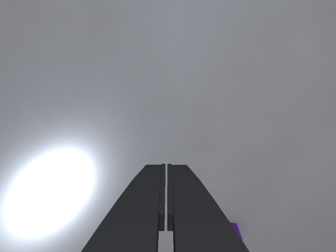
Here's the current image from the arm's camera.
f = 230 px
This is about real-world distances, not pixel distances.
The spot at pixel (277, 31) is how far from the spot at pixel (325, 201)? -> 0.103 m
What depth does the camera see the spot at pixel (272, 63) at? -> 0.112 m
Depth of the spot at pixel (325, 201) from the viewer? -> 0.134 m
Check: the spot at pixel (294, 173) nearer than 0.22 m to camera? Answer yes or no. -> Yes
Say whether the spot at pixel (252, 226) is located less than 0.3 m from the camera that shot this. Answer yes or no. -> Yes
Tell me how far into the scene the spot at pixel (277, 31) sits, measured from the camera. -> 0.107 m
